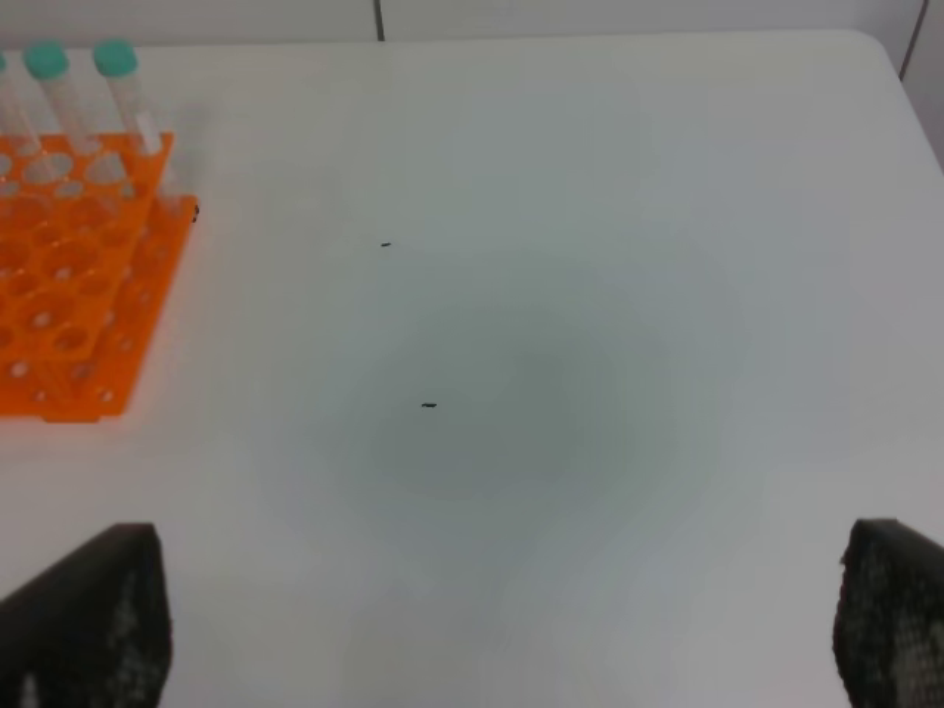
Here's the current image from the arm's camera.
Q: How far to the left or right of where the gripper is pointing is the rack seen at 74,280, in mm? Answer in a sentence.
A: Laterally, the rack seen at 74,280 lies away from the gripper tips by 203 mm to the left.
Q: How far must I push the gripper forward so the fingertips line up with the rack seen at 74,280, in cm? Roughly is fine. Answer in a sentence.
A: The remaining forward travel before the fingers are even with the rack seen at 74,280 is 34 cm.
